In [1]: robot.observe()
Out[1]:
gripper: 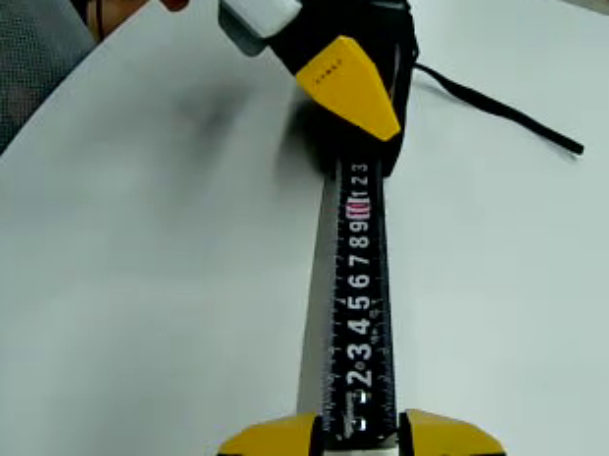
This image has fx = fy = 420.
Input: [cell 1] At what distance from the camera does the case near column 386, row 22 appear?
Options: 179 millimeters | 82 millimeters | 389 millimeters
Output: 179 millimeters
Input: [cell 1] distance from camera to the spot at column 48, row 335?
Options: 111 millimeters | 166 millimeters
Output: 166 millimeters
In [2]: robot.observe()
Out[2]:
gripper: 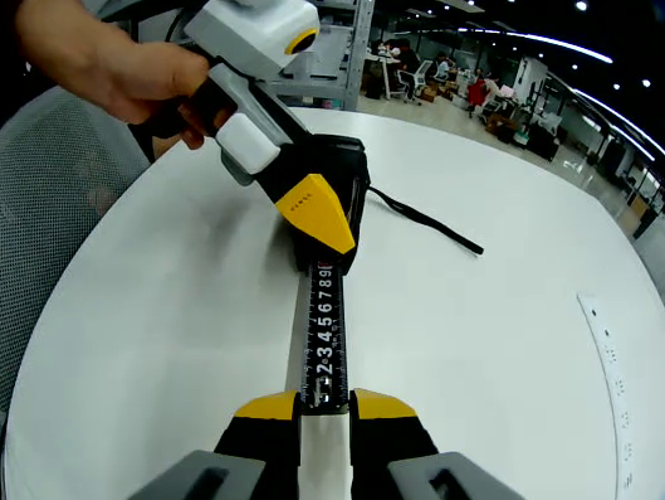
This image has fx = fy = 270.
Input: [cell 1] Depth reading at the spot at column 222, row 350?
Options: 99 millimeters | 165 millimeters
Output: 165 millimeters
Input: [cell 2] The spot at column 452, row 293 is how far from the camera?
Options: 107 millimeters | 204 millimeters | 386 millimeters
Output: 204 millimeters
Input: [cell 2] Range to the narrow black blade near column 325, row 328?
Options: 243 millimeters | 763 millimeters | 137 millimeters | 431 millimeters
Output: 137 millimeters
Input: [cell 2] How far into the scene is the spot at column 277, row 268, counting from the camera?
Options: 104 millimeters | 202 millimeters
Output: 202 millimeters
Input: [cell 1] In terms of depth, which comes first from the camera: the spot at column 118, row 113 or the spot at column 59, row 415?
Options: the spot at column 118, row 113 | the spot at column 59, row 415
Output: the spot at column 59, row 415
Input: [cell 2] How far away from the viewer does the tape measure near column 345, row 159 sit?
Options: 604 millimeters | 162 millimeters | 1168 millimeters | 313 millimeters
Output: 162 millimeters
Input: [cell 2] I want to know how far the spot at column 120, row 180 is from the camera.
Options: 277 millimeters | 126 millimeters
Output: 277 millimeters
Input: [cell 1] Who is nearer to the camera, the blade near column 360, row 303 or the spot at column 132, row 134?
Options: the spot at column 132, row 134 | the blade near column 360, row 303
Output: the blade near column 360, row 303
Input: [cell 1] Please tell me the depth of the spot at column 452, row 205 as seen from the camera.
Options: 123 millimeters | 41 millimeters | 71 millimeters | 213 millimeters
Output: 213 millimeters
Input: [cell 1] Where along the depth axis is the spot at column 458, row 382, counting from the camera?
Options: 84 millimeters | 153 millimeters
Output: 153 millimeters
